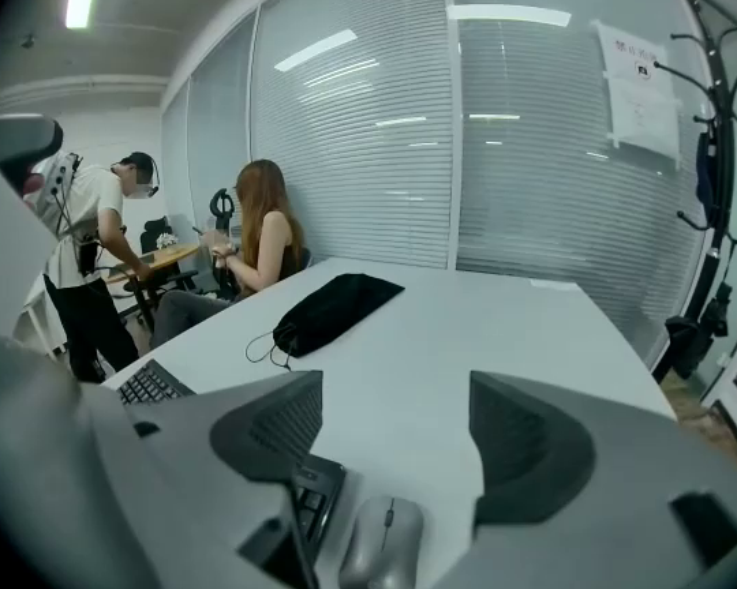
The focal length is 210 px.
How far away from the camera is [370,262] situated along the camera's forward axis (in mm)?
821

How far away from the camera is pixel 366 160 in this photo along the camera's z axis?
2.165 ft

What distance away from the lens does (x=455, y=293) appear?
1.742 ft

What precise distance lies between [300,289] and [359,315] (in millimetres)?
259

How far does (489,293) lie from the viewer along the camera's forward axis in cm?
50.8

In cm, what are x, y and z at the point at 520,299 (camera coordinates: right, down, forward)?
(40.3, 2.1, 46.2)

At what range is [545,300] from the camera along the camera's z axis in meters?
0.438

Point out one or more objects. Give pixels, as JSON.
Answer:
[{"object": "mouse", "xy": [381, 550]}]

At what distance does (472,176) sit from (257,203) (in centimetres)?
77.2

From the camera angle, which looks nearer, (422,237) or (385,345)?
(385,345)

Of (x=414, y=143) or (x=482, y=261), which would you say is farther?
(x=482, y=261)

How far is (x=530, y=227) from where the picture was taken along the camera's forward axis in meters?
0.514

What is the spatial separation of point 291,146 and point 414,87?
1.931 feet

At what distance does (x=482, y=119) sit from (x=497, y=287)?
0.525m

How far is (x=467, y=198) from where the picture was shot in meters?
0.572

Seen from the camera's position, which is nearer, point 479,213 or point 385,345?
point 385,345

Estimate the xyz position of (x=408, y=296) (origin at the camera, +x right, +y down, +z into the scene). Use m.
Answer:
(0.107, 0.006, 0.541)

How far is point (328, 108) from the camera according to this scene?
2.041ft
